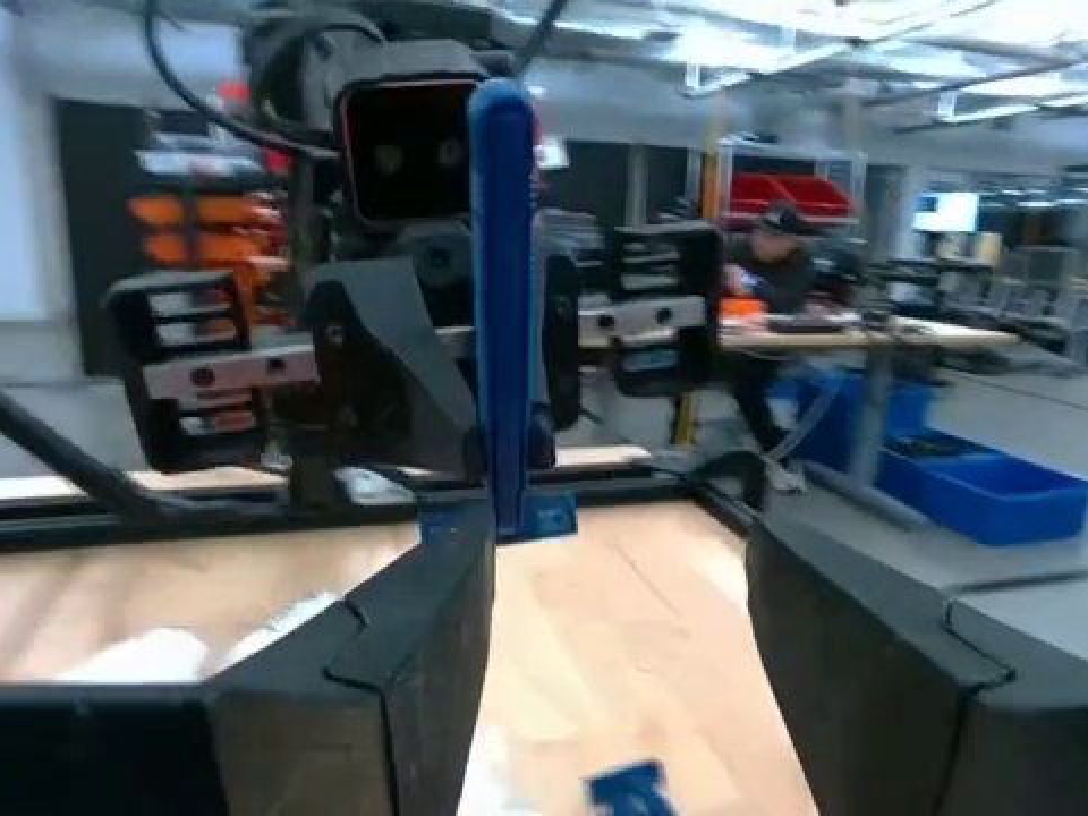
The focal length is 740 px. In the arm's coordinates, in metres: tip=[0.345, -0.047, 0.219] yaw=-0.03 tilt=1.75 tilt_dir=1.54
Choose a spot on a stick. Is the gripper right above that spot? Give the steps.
Stick: at (502, 293)
Spot straight below the gripper: below the image
Offset right in the image: about -0.019 m
Offset up in the image: about 0.019 m
Image right, in the arm's axes = (cos(yaw), sin(yaw)) = (cos(-0.03), sin(-0.03)) = (1.000, -0.030)
Image up, in the arm's axes = (-sin(yaw), cos(yaw)) = (0.030, 1.000)
Move = offset right * image right + offset up * image up = -0.019 * (1.000, -0.030) + 0.019 * (0.030, 1.000) = (-0.018, 0.020) m
Target = tip + move = (0.345, -0.047) + (-0.018, 0.020) = (0.327, -0.027) m
Length of the move = sqrt((-0.018)^2 + 0.020^2) = 0.027 m
Lined up (within 0.02 m)? 0.027 >= 0.02, so no
